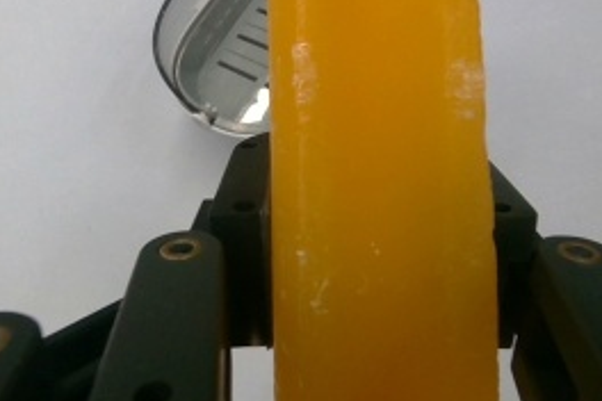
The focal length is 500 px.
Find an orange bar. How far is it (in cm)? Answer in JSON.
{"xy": [384, 265], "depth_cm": 7.4}
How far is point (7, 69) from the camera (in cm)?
28.0
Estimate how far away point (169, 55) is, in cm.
21.6
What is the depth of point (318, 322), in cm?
7.3
